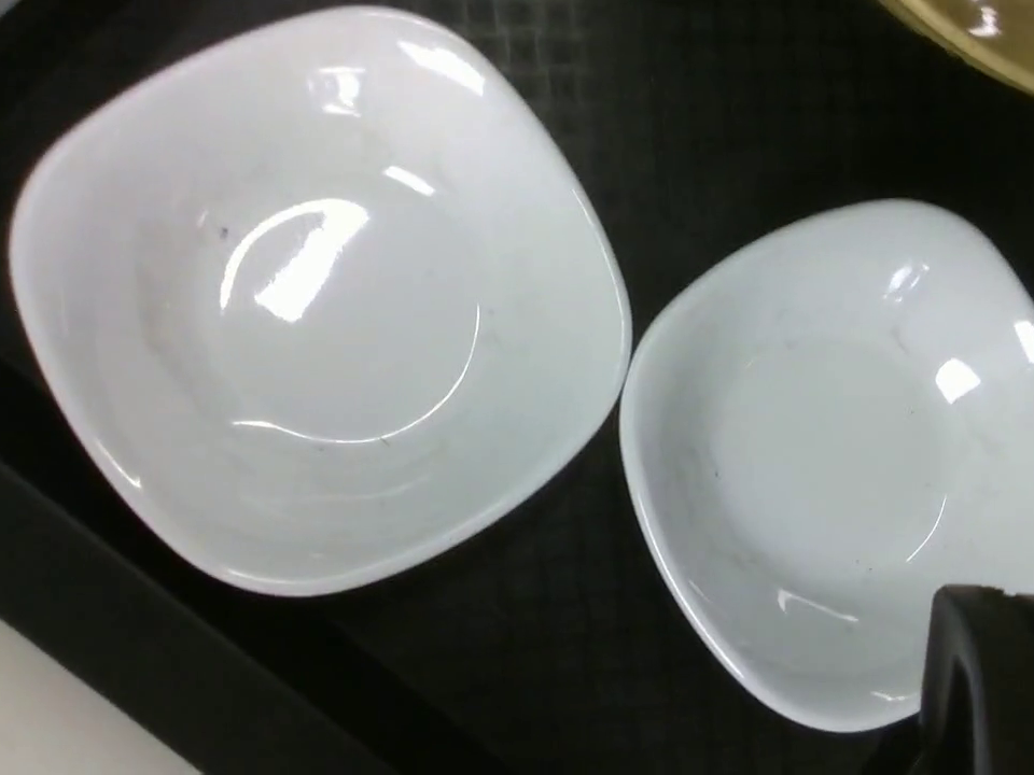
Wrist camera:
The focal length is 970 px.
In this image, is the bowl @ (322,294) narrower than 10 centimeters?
no
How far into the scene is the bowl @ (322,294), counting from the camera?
Looks like 24.2 centimeters.
